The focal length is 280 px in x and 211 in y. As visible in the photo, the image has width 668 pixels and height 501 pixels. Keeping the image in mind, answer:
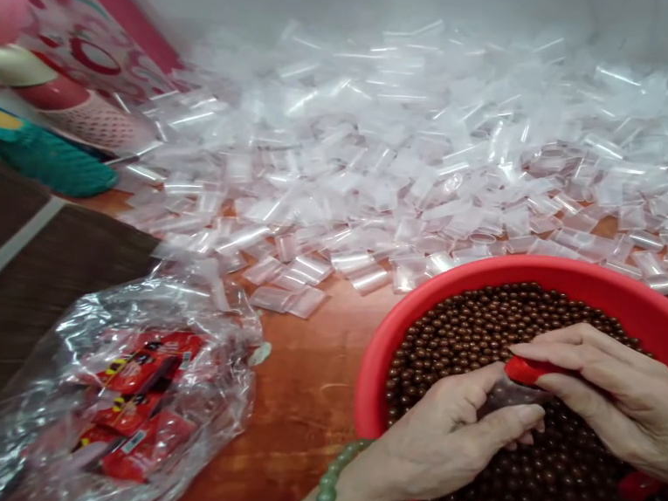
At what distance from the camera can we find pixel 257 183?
0.57 meters

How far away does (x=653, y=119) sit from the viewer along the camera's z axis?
32.2 cm

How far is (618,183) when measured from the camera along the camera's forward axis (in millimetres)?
348

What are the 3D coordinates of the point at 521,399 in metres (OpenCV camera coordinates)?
(0.119, 0.132, 0.153)

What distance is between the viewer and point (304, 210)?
0.47 m

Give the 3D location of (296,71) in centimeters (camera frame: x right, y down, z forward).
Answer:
(-5.5, -40.4, 54.5)

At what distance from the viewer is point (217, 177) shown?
1.981 feet

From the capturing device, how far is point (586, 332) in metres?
0.13

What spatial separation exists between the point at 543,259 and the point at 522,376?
0.514 ft

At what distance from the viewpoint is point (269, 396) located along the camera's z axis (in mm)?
380

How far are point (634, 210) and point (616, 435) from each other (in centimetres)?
45.3

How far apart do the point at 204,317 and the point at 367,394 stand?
0.816 feet

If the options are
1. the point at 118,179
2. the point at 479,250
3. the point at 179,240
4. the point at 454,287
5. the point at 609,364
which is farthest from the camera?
the point at 118,179

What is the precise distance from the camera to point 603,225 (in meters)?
0.35

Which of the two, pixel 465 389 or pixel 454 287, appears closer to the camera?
pixel 465 389

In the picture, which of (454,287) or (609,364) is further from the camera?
(454,287)

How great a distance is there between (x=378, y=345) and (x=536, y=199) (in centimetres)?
38.4

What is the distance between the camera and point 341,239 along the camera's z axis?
434 millimetres

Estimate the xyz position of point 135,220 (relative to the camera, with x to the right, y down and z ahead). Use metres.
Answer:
(-0.294, -0.062, 0.590)

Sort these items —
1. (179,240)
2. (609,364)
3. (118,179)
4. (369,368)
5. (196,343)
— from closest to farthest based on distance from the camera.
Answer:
(609,364) → (369,368) → (196,343) → (179,240) → (118,179)

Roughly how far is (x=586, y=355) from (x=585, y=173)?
0.45 metres

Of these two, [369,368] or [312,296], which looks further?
[312,296]

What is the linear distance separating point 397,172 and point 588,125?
34.3cm
